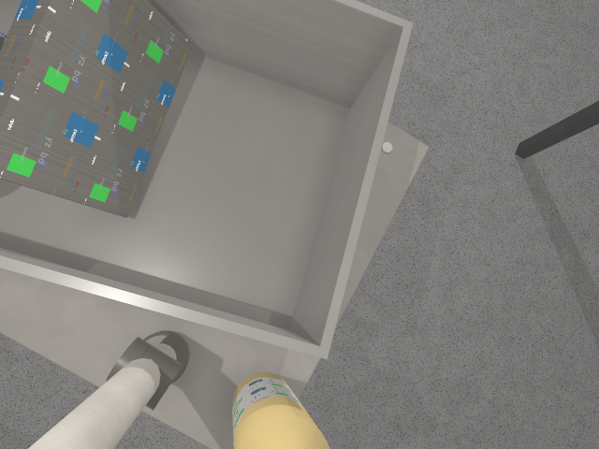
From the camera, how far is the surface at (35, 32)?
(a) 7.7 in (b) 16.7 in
b

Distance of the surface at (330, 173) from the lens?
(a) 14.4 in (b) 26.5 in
b

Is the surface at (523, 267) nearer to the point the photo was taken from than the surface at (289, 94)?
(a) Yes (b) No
b

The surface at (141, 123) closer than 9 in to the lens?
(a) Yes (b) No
b

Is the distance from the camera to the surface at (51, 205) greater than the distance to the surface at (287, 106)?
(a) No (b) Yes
a

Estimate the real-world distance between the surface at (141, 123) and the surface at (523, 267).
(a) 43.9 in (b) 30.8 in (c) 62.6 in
c

